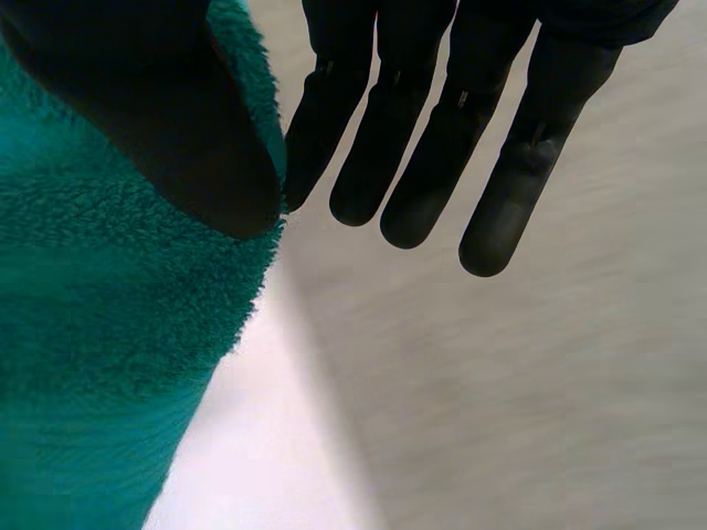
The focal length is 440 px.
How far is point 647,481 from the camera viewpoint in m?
0.454

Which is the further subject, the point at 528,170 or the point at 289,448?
the point at 289,448

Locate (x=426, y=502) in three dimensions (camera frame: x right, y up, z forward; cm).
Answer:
(9.5, -29.9, 53.4)

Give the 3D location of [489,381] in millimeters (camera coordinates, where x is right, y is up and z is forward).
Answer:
(166, -142, 513)

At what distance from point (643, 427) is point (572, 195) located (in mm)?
260

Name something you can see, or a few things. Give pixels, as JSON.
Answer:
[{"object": "towel", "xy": [101, 332]}]

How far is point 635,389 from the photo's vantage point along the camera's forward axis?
0.460 metres

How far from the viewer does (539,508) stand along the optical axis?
1.607ft

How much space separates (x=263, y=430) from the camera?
17.04 inches

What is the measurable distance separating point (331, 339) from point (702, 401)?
0.412m

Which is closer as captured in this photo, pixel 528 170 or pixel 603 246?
pixel 528 170

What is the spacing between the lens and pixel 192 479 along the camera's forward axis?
331 mm

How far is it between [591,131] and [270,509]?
512 mm

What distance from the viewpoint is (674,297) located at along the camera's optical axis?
45.1cm

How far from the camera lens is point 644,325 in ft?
1.507

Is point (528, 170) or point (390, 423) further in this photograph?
point (390, 423)

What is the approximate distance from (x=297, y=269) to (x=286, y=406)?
195 millimetres

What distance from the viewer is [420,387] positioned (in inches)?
21.36
